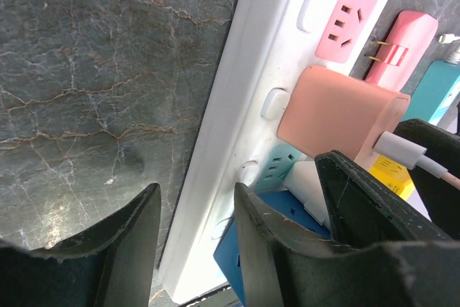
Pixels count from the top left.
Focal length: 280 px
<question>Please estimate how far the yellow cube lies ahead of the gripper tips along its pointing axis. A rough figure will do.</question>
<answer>11 cm.</answer>
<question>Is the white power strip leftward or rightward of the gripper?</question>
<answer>Right.</answer>
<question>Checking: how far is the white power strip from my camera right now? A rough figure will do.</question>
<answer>12 cm.</answer>
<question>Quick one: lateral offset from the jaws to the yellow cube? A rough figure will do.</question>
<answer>Right by 23 cm.</answer>
